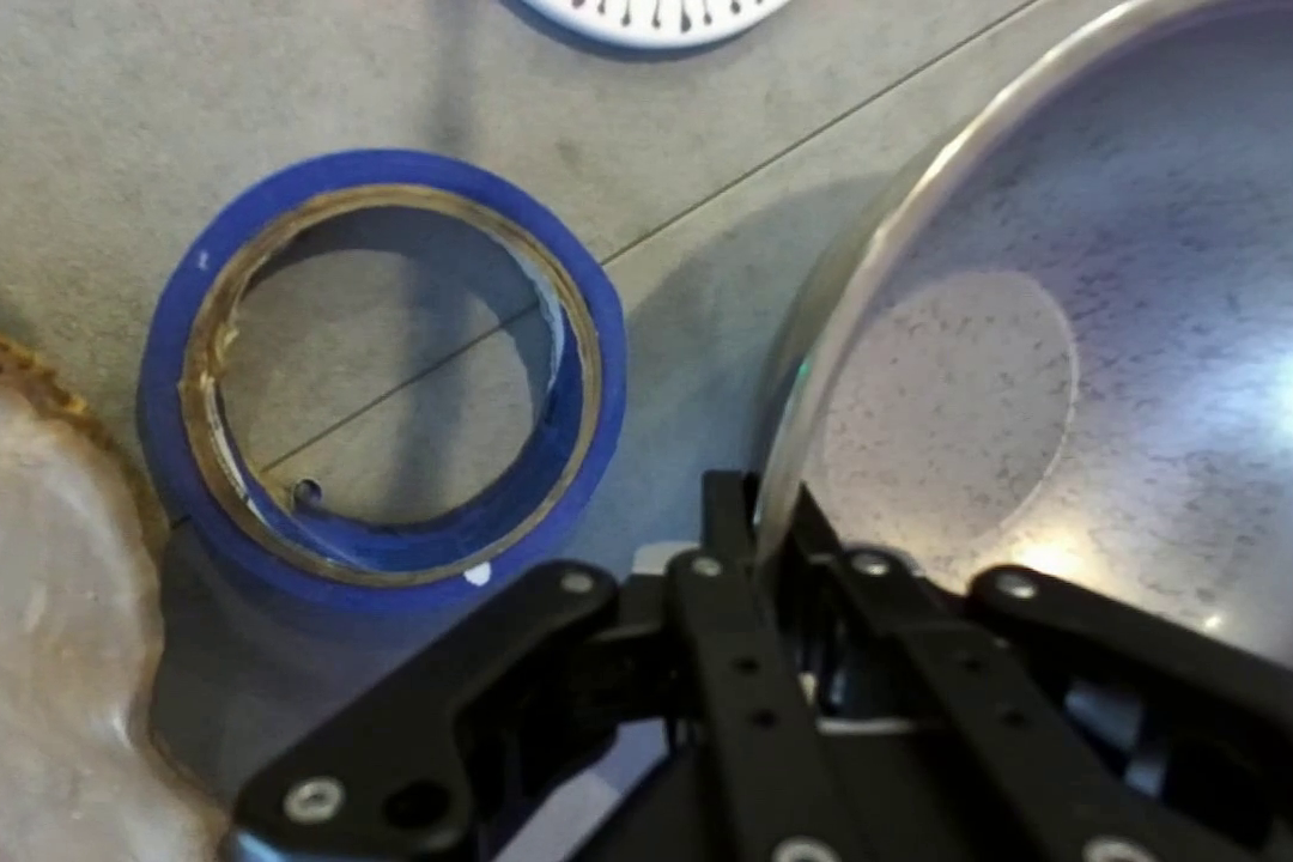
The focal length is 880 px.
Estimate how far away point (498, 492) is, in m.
0.212
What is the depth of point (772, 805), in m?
0.074
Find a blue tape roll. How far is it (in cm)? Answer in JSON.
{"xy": [325, 554], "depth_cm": 18.6}
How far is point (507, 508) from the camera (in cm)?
20.5
